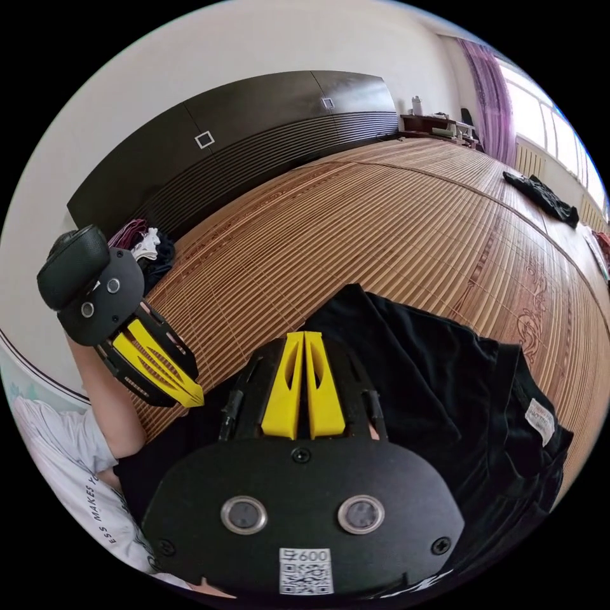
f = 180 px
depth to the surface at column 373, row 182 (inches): 23
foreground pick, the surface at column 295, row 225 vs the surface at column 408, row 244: surface at column 408, row 244
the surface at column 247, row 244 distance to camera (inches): 23
